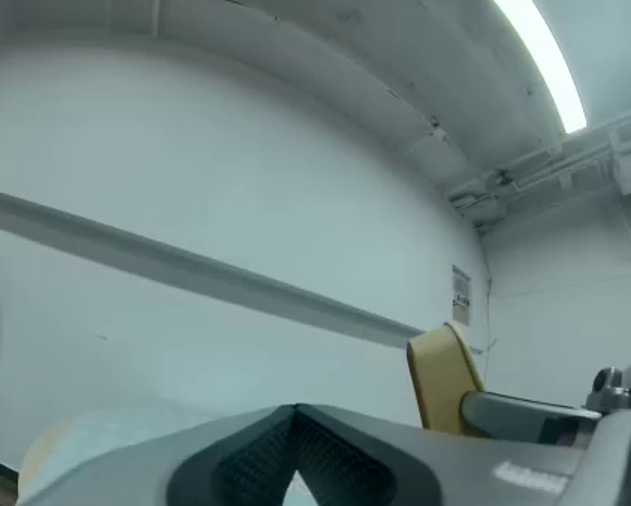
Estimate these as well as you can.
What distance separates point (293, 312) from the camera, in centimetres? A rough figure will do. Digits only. 132
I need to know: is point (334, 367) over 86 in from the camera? No
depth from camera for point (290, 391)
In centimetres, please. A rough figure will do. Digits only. 116
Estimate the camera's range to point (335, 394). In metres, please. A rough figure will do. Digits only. 1.31
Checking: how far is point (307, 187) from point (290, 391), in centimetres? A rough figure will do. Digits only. 127
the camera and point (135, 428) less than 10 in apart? No
